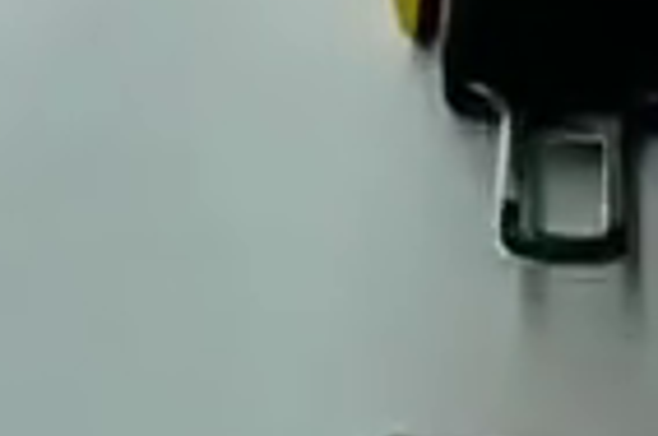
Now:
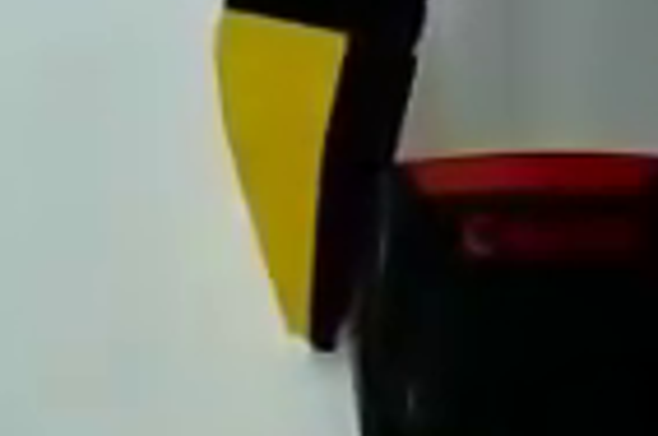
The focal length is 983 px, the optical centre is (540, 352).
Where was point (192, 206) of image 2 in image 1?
[243, 234]
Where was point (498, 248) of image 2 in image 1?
moved
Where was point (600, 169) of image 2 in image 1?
moved
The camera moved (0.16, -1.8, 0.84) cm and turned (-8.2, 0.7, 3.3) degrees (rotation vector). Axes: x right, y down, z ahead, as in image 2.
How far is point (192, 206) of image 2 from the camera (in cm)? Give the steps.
Match in image 1: (243, 234)
Lens distortion: too large to triangulate
Depth: about 16.3 cm
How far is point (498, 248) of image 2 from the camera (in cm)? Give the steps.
Match in image 1: it moved, so can't triangulate
Depth: about 12.5 cm
